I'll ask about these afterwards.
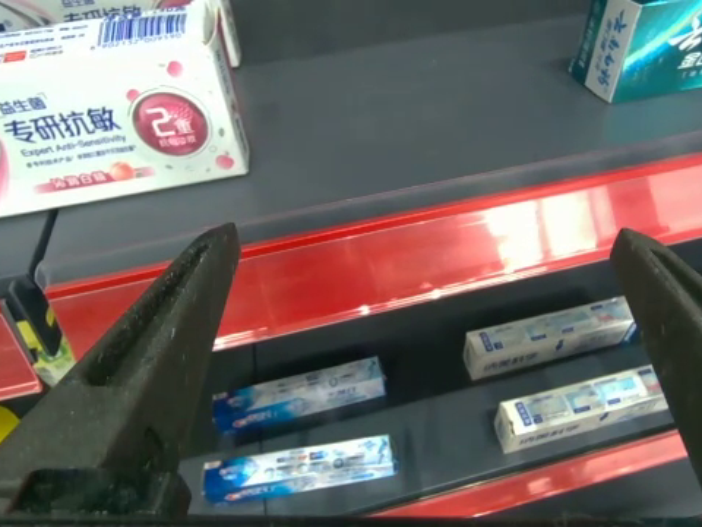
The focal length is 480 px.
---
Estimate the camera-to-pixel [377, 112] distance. 25.3 cm.
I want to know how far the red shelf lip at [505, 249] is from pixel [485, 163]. 4.0 cm.
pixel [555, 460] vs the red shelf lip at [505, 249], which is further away Pixel [555, 460].
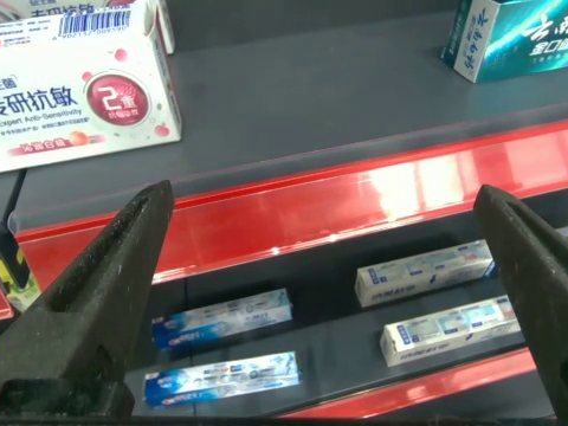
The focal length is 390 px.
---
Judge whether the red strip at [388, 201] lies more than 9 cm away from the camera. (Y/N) Y.
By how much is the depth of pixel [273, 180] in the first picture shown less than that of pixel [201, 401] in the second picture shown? 31.6 cm.
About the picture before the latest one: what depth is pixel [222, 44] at 20.9 cm.
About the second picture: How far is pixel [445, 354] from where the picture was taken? 53.9 cm.
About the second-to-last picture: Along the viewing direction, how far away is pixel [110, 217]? 21.0 cm.
